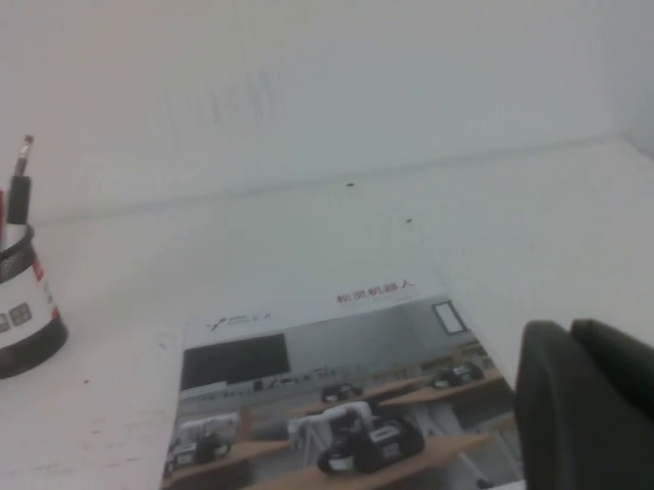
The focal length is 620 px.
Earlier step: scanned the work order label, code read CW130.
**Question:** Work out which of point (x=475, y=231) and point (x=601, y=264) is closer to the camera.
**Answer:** point (x=601, y=264)

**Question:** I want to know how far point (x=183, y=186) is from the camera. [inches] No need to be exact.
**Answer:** 31 in

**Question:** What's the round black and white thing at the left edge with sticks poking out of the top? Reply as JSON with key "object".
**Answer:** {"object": "pen holder"}

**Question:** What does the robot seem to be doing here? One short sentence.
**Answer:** It's unclear, but the gripper is over a white surface with a printed sheet on it and isn't holding anything visible.

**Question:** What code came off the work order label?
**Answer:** CW130

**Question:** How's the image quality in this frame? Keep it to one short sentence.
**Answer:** It's a bit soft and hazy, with washed-out contrast.

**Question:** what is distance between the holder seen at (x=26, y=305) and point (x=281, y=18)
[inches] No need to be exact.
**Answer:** 16 in

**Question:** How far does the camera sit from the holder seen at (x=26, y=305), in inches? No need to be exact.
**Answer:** 20 in

